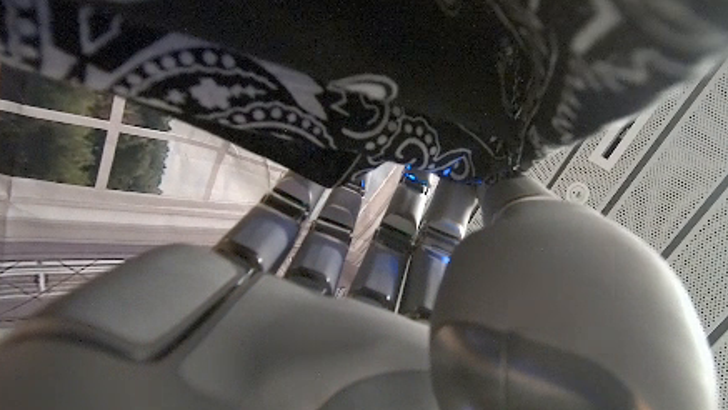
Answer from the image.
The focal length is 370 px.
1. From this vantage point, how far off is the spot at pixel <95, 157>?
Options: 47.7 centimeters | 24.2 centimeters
47.7 centimeters
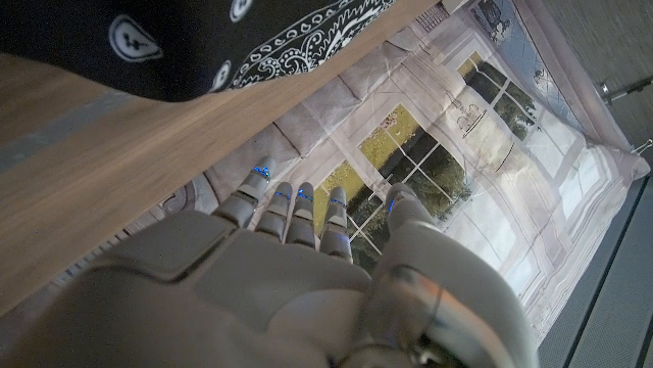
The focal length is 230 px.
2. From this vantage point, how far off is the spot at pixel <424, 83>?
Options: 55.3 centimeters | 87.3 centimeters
55.3 centimeters
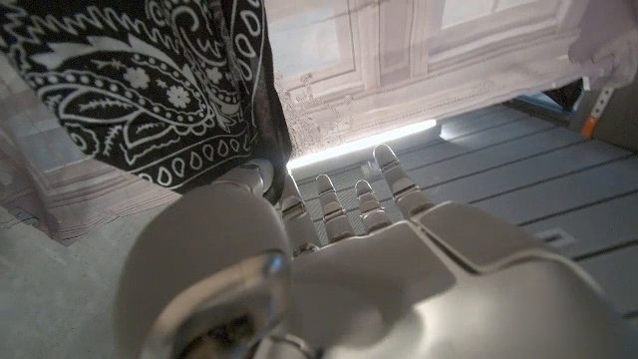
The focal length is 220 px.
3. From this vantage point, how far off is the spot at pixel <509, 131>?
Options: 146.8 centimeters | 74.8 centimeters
146.8 centimeters
